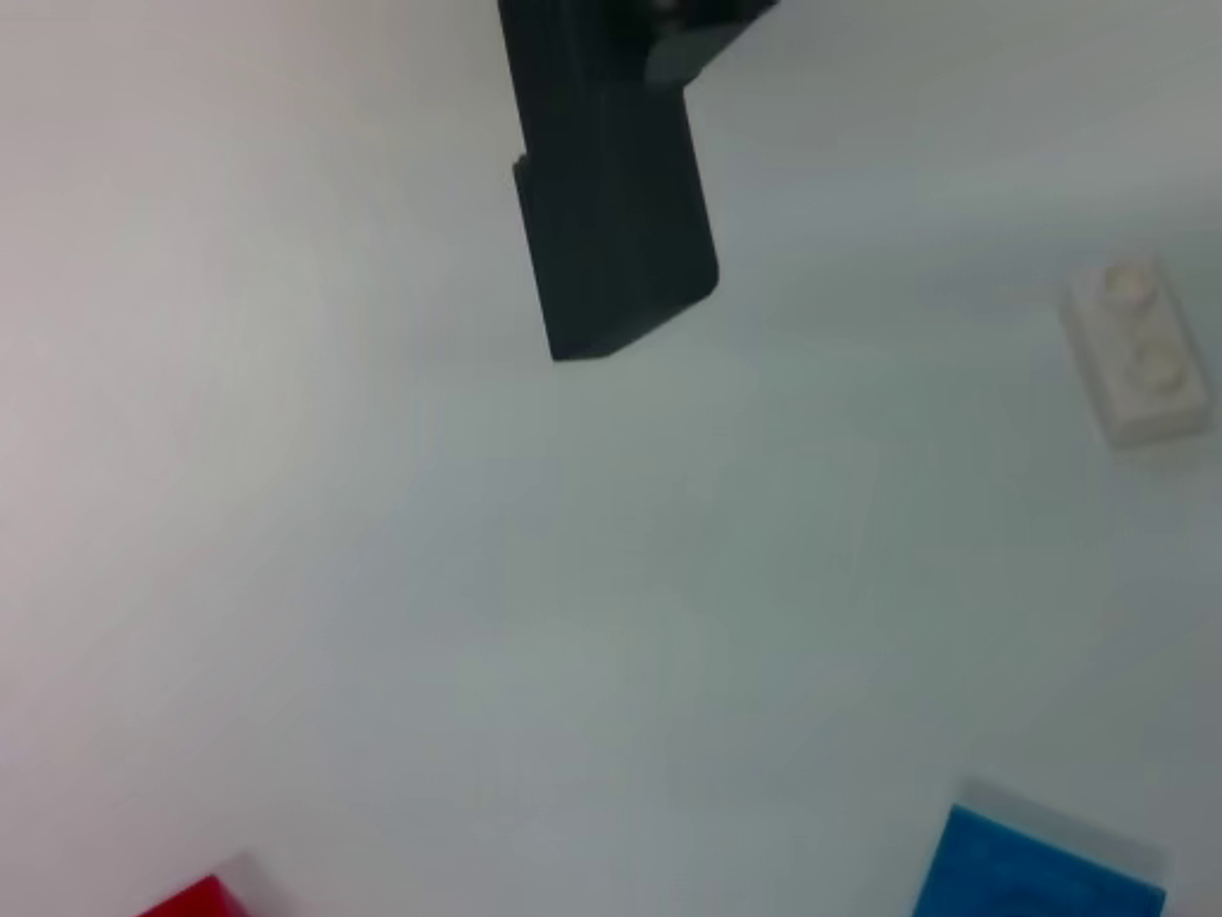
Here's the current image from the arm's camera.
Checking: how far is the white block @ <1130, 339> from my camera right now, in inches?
approximately 9.7 in
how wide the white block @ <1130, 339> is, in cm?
approximately 1.9 cm
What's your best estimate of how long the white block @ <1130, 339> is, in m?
approximately 0.033 m
